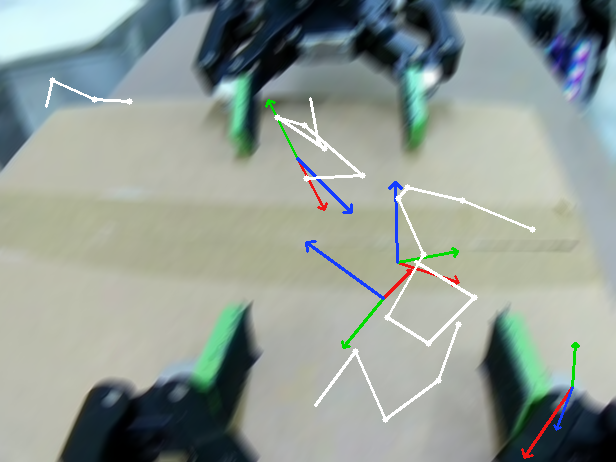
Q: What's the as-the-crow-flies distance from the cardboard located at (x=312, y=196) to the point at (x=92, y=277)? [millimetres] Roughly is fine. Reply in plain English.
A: The direct distance between the cardboard located at (x=312, y=196) and the point at (x=92, y=277) works out to 110 millimetres.
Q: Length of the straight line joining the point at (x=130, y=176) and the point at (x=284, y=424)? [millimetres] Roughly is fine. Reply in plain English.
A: The segment joining the point at (x=130, y=176) and the point at (x=284, y=424) has a length of 161 millimetres.
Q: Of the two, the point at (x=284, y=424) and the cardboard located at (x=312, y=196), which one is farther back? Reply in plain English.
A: Between the cardboard located at (x=312, y=196) and the point at (x=284, y=424), the one that lies farther from the camera is the cardboard located at (x=312, y=196).
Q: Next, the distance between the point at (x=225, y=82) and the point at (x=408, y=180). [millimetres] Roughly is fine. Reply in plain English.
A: distance from the point at (x=225, y=82) to the point at (x=408, y=180) is roughly 113 millimetres
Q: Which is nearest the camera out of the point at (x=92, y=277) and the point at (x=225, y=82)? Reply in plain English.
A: Comparing the point at (x=92, y=277) and the point at (x=225, y=82), the smaller distance from the camera belongs to the point at (x=92, y=277).
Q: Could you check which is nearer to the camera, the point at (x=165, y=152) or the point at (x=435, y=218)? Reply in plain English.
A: Between the point at (x=165, y=152) and the point at (x=435, y=218), the lens is nearest to the point at (x=435, y=218).
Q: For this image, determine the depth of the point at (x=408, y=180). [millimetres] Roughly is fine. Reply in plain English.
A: The point at (x=408, y=180) sits 213 millimetres from the camera.
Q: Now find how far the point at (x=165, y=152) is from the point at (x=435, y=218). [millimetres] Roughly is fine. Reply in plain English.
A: A string stretched from the point at (x=435, y=218) to the point at (x=165, y=152) would measure 153 millimetres.
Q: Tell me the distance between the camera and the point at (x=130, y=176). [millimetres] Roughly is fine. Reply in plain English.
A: The depth of the point at (x=130, y=176) is 231 millimetres.
